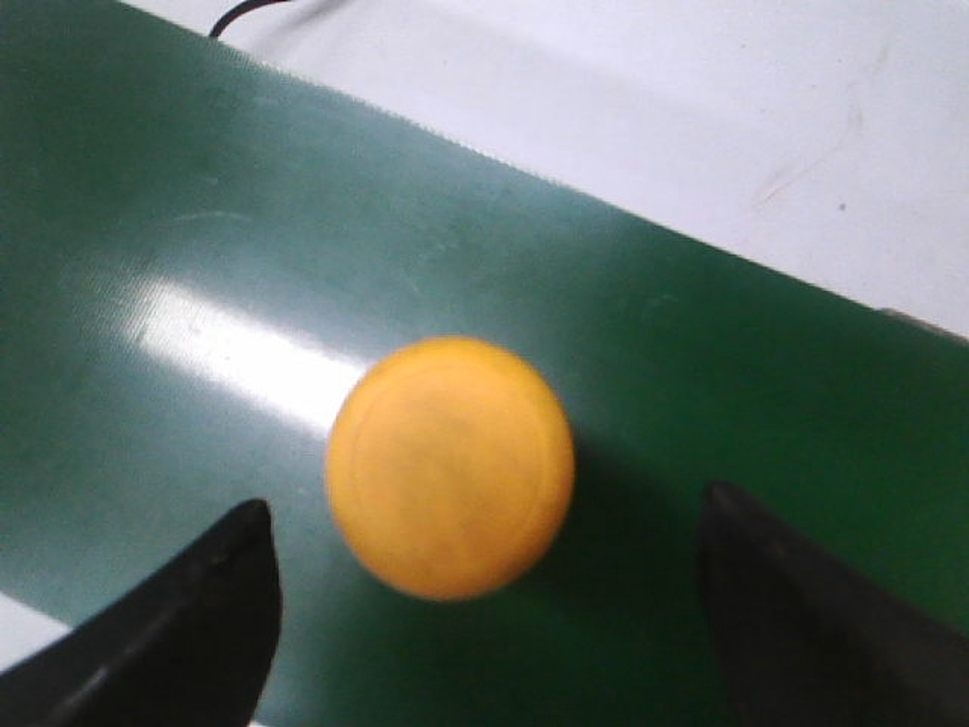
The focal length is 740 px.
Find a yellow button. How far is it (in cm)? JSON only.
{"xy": [451, 461], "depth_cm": 11.4}
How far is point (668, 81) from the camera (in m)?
0.278
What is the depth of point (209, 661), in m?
0.088
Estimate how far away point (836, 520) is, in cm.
18.0
